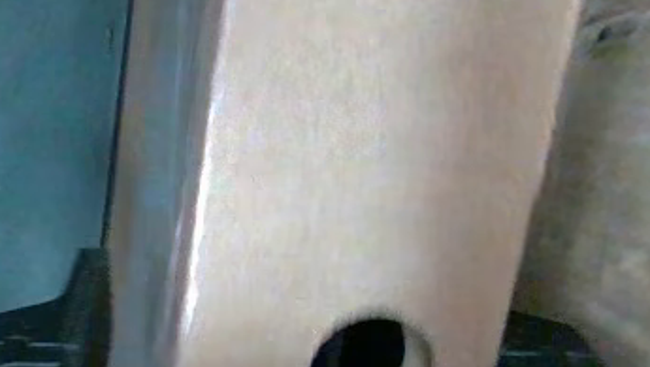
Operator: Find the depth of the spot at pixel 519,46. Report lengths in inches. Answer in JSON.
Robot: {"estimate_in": 4.7}
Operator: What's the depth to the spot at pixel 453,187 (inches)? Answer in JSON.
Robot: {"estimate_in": 4.8}
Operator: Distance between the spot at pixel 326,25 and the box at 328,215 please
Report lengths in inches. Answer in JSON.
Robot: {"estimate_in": 1.0}
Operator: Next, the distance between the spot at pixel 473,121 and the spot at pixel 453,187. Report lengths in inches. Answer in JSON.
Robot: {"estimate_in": 0.4}
